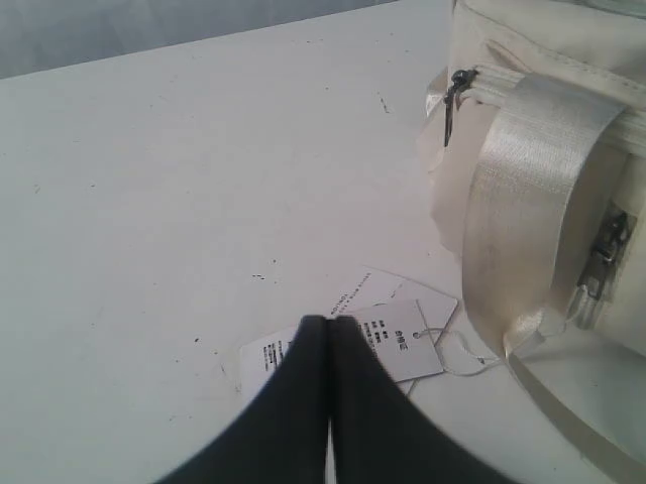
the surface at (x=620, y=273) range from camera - 196 millimetres.
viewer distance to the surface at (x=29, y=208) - 435 millimetres.
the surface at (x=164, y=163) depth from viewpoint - 454 millimetres.
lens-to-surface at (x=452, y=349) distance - 268 millimetres.
